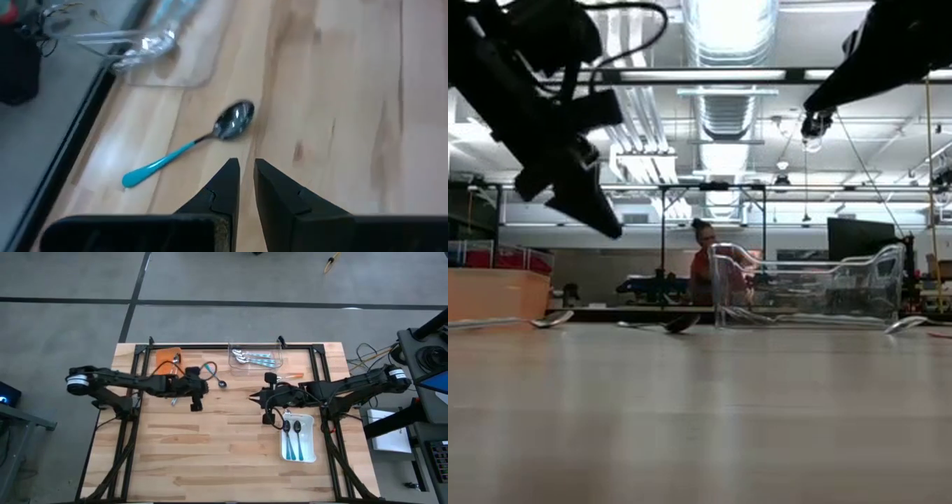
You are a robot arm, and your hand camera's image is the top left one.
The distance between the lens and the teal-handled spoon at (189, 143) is 24.9 centimetres.
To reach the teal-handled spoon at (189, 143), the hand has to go left.
